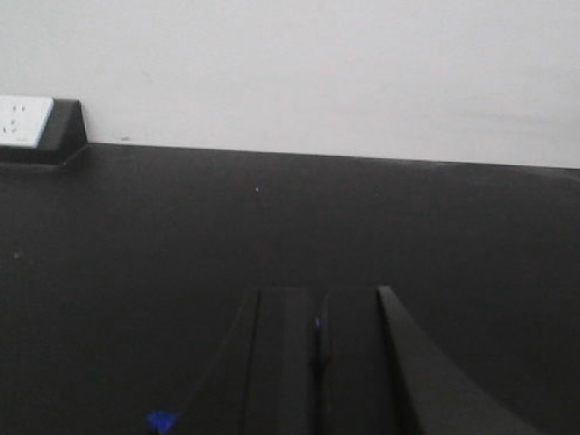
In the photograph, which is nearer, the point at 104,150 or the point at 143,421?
the point at 143,421

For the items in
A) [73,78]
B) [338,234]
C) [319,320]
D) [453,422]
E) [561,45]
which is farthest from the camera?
[73,78]

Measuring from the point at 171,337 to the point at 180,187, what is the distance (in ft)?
0.96

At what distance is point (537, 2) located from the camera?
72.8cm

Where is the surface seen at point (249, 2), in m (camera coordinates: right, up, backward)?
(-0.056, 0.293, -0.770)

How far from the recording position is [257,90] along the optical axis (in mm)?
832

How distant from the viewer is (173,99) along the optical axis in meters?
0.86

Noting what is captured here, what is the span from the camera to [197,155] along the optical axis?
0.86 m

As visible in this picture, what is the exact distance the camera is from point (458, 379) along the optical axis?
87mm

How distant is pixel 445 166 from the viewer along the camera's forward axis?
2.713 feet

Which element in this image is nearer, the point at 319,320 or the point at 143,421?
the point at 319,320

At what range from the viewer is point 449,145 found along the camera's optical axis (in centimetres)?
84.1

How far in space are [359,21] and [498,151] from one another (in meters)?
0.28

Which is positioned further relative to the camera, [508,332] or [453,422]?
[508,332]

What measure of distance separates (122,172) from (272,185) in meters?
0.21

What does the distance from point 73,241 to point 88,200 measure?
0.09m

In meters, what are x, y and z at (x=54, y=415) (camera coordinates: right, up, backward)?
(-0.172, -0.145, -0.445)

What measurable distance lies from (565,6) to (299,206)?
1.440 feet

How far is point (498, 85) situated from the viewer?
2.585ft

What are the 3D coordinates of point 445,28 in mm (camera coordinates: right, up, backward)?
(211, 257, -756)

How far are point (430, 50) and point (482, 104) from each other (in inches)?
4.38

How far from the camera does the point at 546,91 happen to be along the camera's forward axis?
30.92 inches

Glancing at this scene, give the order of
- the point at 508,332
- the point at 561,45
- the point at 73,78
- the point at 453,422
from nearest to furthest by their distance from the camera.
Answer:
the point at 453,422 < the point at 508,332 < the point at 561,45 < the point at 73,78
